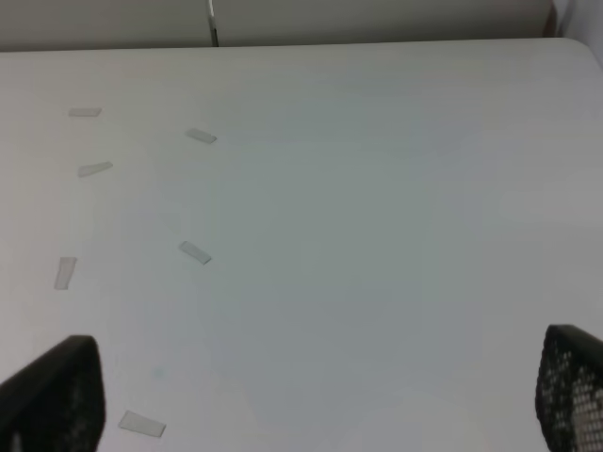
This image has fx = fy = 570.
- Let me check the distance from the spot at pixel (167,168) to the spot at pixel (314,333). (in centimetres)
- Somewhere around 23.0 centimetres.
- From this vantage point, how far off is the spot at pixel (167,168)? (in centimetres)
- Roughly 54.9 centimetres from the viewpoint.
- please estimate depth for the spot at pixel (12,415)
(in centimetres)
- Estimated at 8.9 centimetres.
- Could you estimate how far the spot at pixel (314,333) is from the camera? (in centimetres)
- Roughly 42.4 centimetres from the viewpoint.
